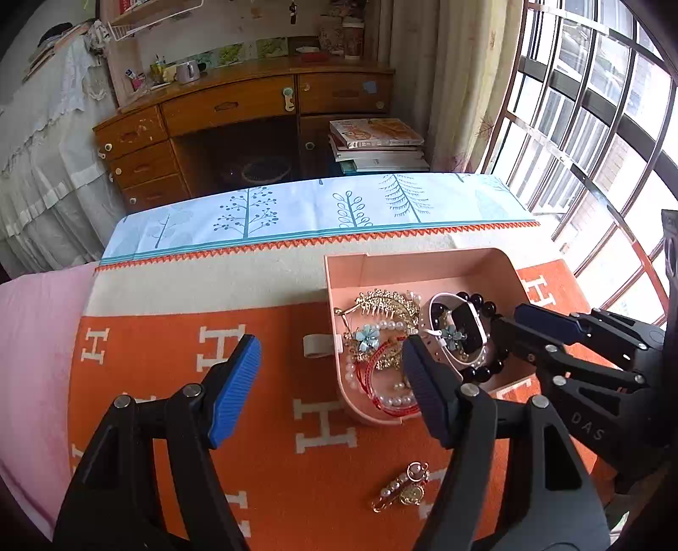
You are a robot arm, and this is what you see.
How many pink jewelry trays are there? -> One
Estimate depth: point x=197, y=154. -> 1028 millimetres
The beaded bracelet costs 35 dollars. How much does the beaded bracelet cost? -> 35 dollars
I need to know: is point x=407, y=427 over 80 millimetres from the camera? Yes or no? -> yes
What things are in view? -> A pink tray of jewelry, an orange and white blanket, a wooden desk, a stack of books, curtains and a barred window are in view.
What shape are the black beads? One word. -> Round
How far from the camera would you say the orange blanket at x=170, y=339 is? -> 214 millimetres
